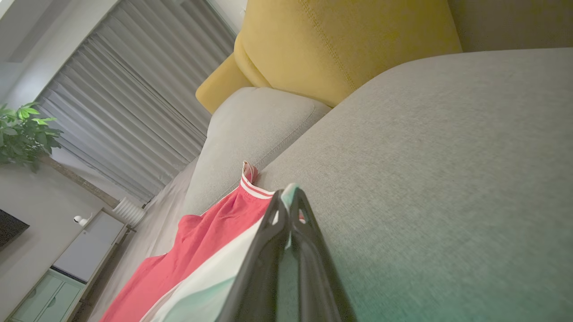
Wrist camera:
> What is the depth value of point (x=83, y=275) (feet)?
Estimated at 6.3 ft.
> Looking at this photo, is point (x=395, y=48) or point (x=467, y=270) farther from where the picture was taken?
Point (x=395, y=48) is the farther one.
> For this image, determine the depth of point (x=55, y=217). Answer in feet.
It's roughly 7.7 ft from the lens.
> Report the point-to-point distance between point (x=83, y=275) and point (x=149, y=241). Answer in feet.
approx 2.1 ft
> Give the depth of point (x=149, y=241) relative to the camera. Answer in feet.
Around 6.8 ft.
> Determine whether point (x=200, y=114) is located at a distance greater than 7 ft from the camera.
yes
